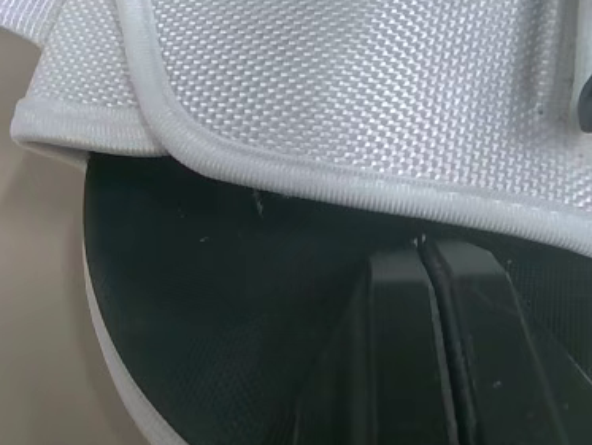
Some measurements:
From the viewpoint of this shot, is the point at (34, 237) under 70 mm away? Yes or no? no
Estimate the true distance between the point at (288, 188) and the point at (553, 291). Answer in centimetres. around 4.6 cm
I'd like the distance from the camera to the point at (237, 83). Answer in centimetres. around 10.9 cm
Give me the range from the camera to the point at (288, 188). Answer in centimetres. around 10.2 cm
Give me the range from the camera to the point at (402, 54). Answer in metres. around 0.109 m
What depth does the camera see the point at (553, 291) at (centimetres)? around 9.6 cm
